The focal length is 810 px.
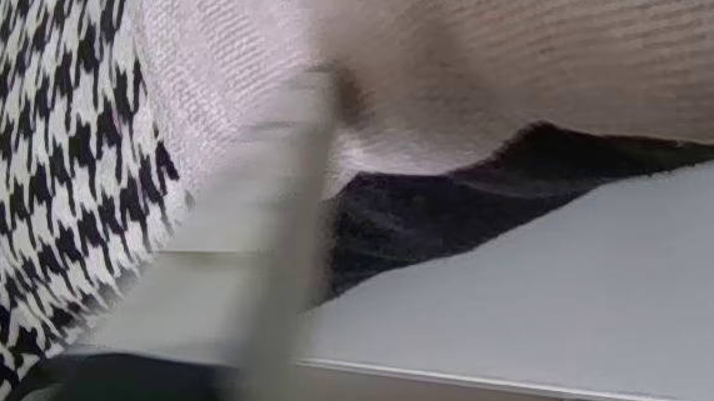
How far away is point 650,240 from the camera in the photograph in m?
0.163

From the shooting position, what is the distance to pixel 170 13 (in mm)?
176

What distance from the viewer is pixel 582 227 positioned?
0.179 m

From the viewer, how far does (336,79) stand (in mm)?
134

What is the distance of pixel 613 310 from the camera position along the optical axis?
169mm

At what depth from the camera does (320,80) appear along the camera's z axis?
0.134 metres

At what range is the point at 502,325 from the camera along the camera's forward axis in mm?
200
